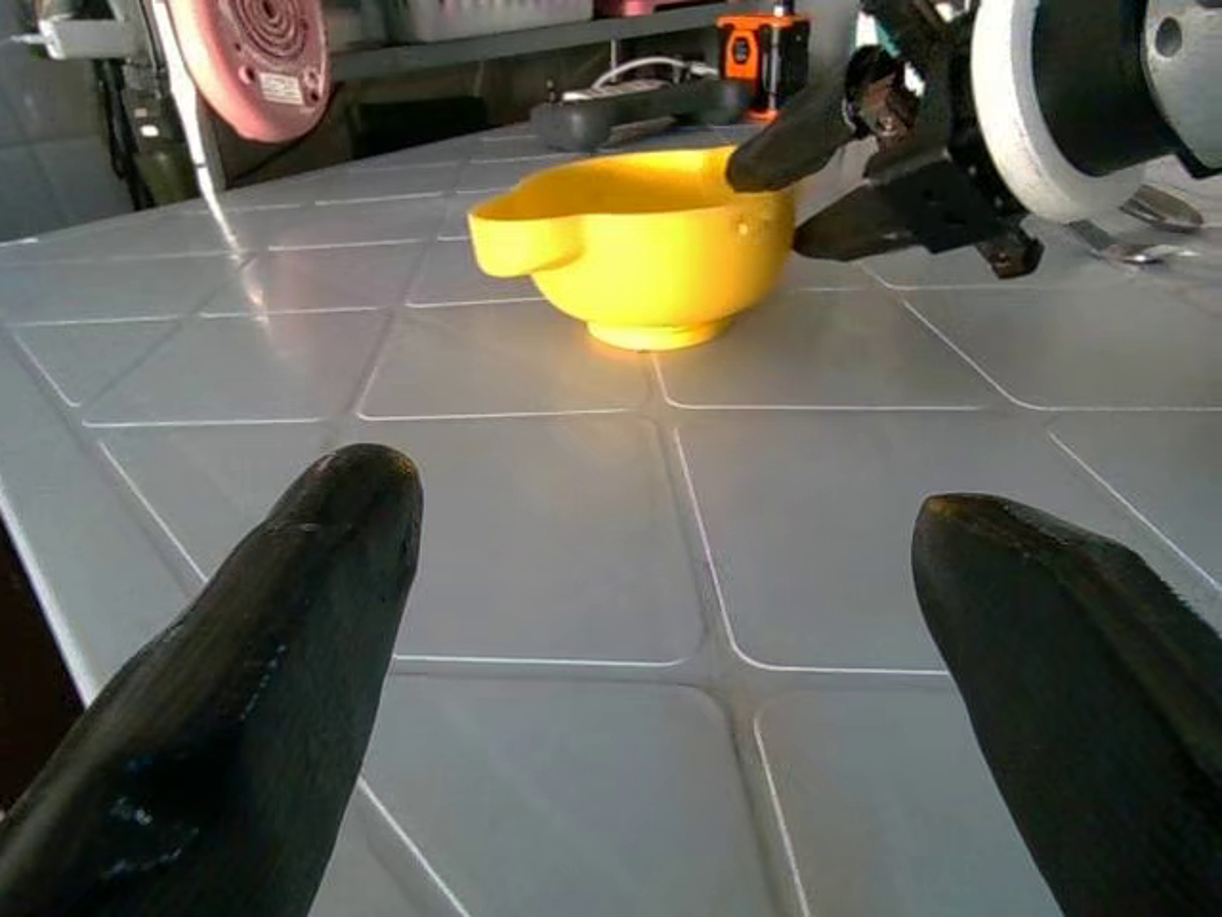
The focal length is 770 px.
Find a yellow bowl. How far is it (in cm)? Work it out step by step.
Position in the image: (638, 243)
Opposite edges: (479, 263), (790, 241)
Apparent size = sqrt((790 - 479)^2 + (263 - 241)^2) = 312 px
Physical size: about 11.2 cm
Distance = focal length * physical size / apparent size = 770 * 11.2 / 312 = 27.6 cm
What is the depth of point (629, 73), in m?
0.831
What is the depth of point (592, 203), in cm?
34.3
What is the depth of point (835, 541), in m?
0.186
